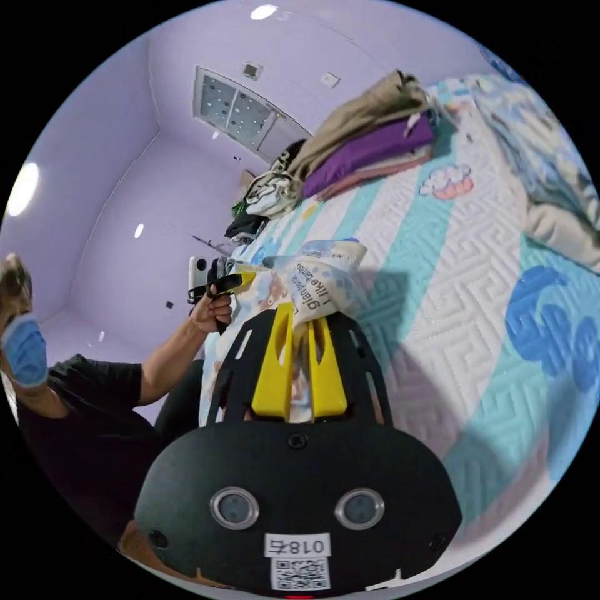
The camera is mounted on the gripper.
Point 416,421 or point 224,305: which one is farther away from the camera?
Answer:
Point 224,305
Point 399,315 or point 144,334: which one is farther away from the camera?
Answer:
Point 144,334
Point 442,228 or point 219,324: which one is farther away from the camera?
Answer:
Point 219,324
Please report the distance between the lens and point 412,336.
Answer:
125 mm
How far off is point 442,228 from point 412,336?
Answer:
116 mm
